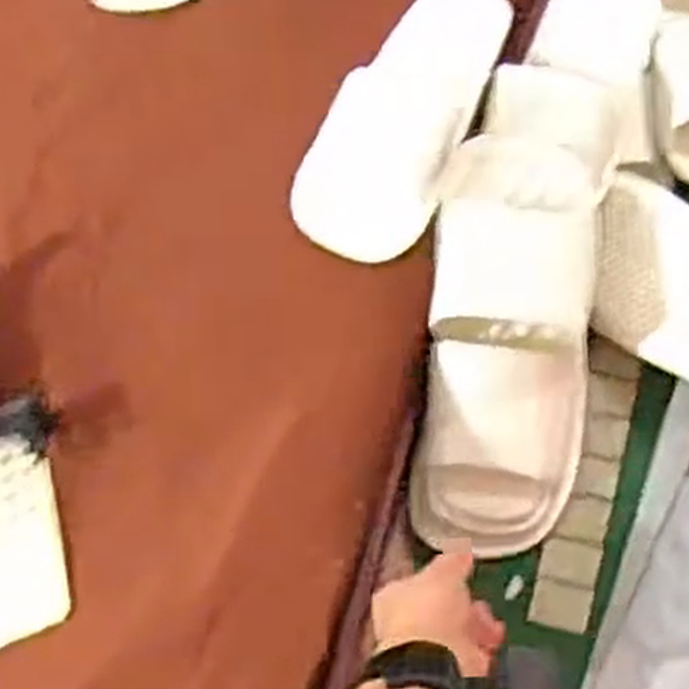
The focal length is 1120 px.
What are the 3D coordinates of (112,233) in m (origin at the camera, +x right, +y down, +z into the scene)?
(-0.173, -0.084, 0.859)

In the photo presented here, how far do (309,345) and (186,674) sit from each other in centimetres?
22.4

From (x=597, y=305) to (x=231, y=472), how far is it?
28.9cm

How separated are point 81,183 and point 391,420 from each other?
0.33 m

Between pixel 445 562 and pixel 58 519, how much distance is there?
0.837 feet

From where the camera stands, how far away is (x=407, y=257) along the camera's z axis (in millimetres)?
777

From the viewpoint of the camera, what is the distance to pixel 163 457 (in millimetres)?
752

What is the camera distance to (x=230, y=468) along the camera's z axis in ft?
2.44

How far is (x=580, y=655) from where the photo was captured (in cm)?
73.2

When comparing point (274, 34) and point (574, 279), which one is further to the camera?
point (274, 34)

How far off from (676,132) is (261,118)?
321 millimetres

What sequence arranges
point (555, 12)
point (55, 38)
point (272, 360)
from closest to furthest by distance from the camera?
point (272, 360) → point (555, 12) → point (55, 38)

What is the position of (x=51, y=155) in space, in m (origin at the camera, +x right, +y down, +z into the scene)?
(-0.234, -0.152, 0.922)

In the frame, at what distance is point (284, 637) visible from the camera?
0.69 metres

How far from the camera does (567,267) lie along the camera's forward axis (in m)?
0.78

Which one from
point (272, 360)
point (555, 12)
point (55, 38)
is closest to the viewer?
point (272, 360)

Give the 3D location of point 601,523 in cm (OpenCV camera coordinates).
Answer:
(17.9, 12.5, 76.8)

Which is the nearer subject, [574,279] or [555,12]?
[574,279]

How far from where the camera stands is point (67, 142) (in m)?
0.92

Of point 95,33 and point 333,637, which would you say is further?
point 95,33

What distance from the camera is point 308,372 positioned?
2.498ft

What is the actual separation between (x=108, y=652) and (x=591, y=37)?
1.879ft

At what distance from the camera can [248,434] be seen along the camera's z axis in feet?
2.46
